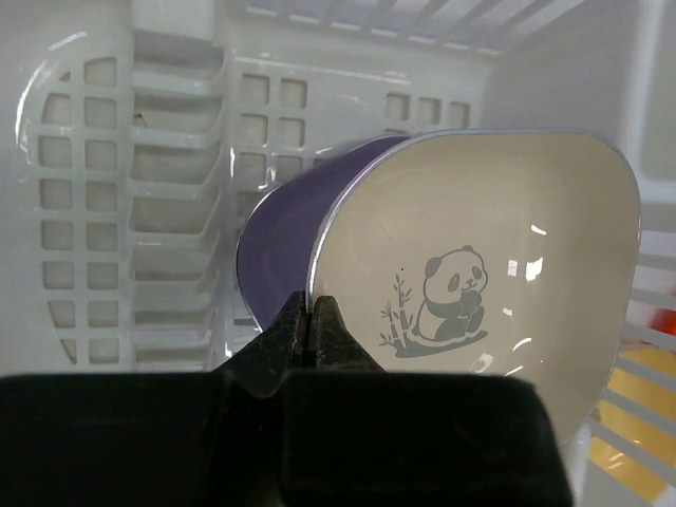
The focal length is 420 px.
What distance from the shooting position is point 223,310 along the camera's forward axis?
0.253m

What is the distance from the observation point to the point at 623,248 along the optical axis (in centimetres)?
17.6

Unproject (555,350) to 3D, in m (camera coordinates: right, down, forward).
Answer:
(0.109, 0.045, 0.199)

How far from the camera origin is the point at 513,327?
7.94 inches

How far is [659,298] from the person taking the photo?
23.4cm

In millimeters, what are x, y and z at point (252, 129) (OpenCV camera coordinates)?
(-45, -74, 240)

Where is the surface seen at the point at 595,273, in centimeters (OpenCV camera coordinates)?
(12.0, 0.7, 18.6)

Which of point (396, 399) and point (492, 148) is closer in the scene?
point (396, 399)

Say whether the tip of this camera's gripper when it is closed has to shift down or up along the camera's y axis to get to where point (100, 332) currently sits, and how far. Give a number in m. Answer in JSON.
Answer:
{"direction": "down", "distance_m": 0.026}

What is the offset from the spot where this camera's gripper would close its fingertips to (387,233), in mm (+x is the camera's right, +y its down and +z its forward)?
(28, -26, 16)

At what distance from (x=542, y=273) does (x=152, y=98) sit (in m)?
0.218

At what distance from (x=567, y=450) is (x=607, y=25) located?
20.7 centimetres

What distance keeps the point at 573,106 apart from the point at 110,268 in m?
0.262

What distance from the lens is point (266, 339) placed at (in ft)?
0.329

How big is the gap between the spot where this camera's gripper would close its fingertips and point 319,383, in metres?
0.116

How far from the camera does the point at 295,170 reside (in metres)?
0.250

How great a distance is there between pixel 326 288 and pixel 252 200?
0.111 meters

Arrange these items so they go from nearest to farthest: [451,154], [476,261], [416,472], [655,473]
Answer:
[416,472]
[451,154]
[476,261]
[655,473]

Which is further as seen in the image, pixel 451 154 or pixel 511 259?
pixel 511 259

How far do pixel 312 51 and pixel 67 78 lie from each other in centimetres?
13.0

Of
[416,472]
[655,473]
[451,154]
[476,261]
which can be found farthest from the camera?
[655,473]

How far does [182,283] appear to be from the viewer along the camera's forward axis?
24.4 cm

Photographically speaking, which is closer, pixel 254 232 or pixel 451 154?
pixel 451 154

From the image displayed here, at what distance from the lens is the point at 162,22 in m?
0.181

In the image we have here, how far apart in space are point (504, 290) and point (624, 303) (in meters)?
0.050

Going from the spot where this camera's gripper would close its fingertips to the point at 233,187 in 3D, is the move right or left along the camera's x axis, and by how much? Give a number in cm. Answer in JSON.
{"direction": "left", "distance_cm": 5.1}

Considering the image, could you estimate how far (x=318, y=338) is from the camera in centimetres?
10.0
